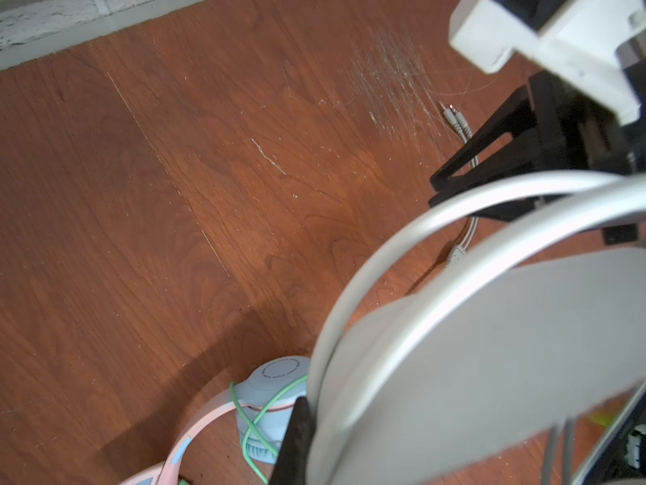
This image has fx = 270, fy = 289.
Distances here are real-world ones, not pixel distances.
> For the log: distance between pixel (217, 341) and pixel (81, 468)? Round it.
around 6 inches
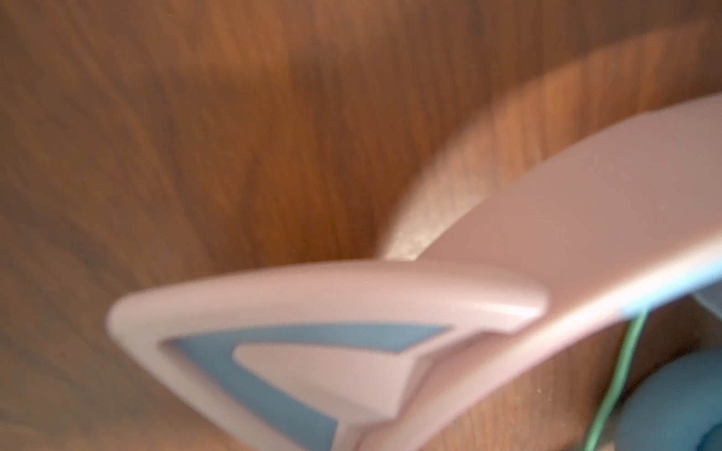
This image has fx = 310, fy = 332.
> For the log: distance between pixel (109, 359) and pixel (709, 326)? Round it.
around 7 inches
